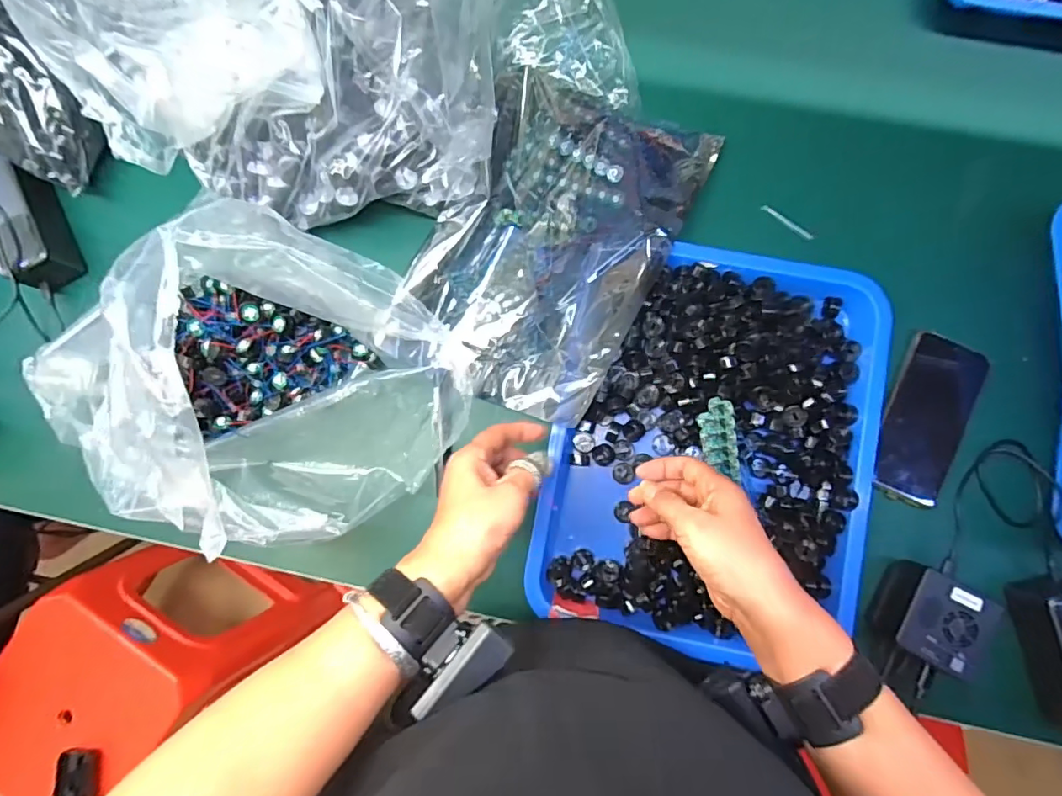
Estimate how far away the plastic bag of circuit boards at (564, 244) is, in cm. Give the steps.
Endpoints: (614, 110), (475, 395)
Actual span ~ 30.4 cm
Span in the image = sqrt((614 - 475)**2 + (395 - 110)**2) = 317 px
Focal length ~ 520 px
Distance from the camera = focal length * actual span / span in the image = 520 * 30.4 / 317 = 49.9 cm
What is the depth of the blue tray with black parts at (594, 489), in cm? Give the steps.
Endpoints: (765, 256), (689, 655)
Actual span ~ 38.8 cm
Span in the image = sqrt((765 - 689)**2 + (655 - 256)**2) = 406 px
Distance from the camera = focal length * actual span / span in the image = 520 * 38.8 / 406 = 49.7 cm
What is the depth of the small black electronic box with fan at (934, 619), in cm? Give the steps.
Endpoints: (877, 587), (988, 648)
Actual span ~ 11.5 cm
Span in the image = sqrt((988 - 877)**2 + (648 - 587)**2) = 127 px
Distance from the camera = focal length * actual span / span in the image = 520 * 11.5 / 127 = 47.1 cm
